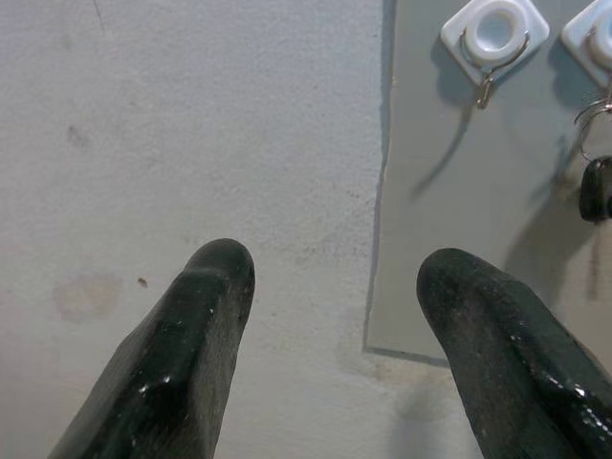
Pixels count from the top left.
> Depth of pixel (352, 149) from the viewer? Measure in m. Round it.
Around 0.25 m.
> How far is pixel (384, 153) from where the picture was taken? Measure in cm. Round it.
I'd estimate 25 cm.
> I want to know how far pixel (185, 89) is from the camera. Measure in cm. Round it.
It's roughly 27 cm from the lens.
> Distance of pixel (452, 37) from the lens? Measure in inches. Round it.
Close to 9 in.
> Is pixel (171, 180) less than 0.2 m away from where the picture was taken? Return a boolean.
false
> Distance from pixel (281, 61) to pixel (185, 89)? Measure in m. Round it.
Best guess: 0.07 m.
